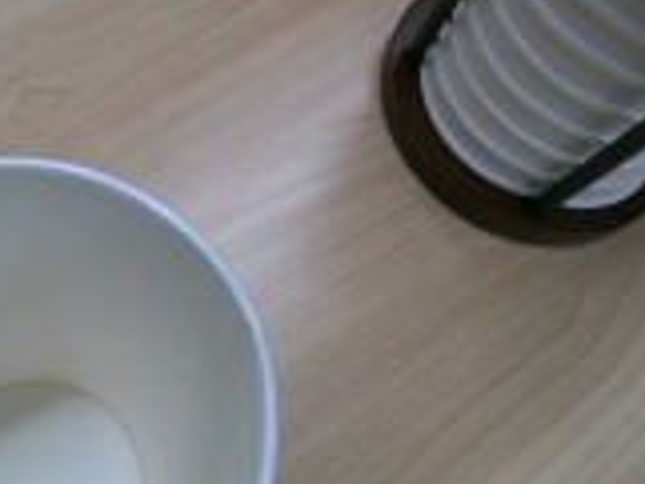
How far off is the point at column 522, row 438 from whoever took this picture? Approximately 0.270 m.
At what distance from the camera does the point at column 374, row 90 appear? Looks like 0.306 m.
For this image, determine the depth of the point at column 238, row 218. Around 0.274 m.
Judge whether the point at column 174, row 250 lies more than 0.095 m away from the camera. True or false? True
Does the gap between the lens and the point at column 562, row 210 exceed 0.1 m? True or false? True
What distance separates the point at column 174, row 250 from the point at column 374, row 90? Somewhere around 0.167 m.
What's the range from the camera to the point at column 198, row 166? Estimated at 0.278 m.
